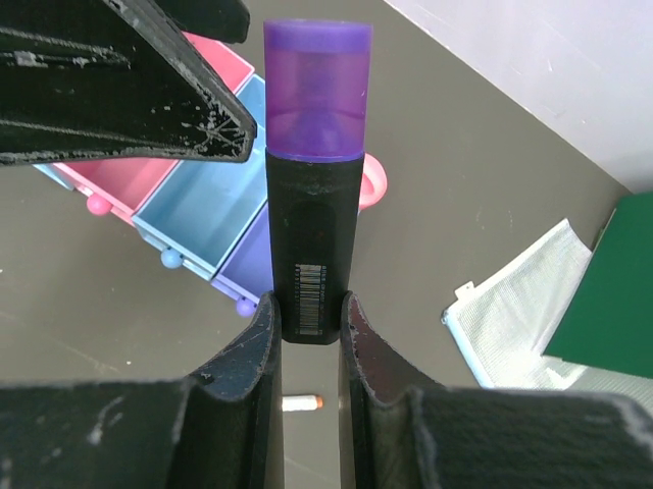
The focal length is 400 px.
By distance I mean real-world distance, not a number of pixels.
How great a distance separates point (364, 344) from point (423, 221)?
38.9 cm

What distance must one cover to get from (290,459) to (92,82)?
1.226 ft

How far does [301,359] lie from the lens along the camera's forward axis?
15.56 inches

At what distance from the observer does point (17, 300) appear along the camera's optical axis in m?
0.331

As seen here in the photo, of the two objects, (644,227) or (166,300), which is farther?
(644,227)

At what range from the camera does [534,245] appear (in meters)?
0.509

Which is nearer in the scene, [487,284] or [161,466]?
[161,466]

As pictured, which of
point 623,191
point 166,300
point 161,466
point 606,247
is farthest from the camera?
point 623,191

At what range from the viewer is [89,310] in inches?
13.62

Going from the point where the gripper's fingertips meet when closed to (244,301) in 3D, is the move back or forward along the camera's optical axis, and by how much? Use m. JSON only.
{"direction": "forward", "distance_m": 0.194}

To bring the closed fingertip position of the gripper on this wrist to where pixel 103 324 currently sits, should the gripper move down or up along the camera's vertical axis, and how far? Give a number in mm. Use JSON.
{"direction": "down", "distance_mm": 47}

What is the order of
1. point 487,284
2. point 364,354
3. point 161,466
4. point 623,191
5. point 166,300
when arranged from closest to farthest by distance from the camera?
point 161,466, point 364,354, point 166,300, point 487,284, point 623,191

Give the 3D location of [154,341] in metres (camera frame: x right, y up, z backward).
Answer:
(-0.155, -0.085, -0.358)

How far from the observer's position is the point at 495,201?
50.3cm

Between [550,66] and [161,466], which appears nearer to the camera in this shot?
[161,466]

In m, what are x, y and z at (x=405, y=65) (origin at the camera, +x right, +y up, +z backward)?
(0.099, 0.228, -0.497)

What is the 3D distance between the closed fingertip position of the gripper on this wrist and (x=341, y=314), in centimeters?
2.3

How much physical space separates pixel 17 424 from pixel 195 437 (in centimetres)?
1.4

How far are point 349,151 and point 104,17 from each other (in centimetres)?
6.0

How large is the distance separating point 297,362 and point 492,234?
11.22 inches

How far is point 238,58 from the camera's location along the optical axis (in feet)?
1.154

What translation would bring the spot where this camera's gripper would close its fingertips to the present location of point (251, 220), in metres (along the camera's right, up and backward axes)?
(-0.058, 0.043, -0.181)

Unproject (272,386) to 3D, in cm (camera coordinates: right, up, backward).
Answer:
(-1.0, -2.5, -7.1)

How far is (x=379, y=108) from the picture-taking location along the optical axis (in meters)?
0.474

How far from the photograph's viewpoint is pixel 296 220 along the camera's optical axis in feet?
0.377

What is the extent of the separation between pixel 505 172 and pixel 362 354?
498mm

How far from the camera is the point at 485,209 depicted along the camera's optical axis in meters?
0.497
